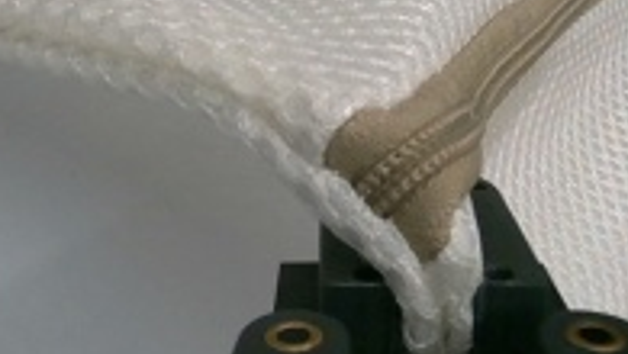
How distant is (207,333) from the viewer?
13.3 cm

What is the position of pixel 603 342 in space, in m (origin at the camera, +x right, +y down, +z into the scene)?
(0.030, 0.017, 0.070)

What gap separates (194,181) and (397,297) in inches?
2.97

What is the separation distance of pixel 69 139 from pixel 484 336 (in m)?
0.101

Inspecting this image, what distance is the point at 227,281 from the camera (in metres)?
0.141

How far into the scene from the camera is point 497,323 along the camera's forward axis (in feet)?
0.249

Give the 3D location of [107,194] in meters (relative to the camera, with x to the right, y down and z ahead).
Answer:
(-0.041, 0.004, 0.142)

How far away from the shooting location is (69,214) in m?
0.137

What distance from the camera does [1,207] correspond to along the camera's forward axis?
0.132 metres

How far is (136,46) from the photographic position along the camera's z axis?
9.2 cm

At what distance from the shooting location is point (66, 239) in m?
0.133

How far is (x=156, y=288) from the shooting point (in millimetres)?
135

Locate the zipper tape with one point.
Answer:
(552, 8)
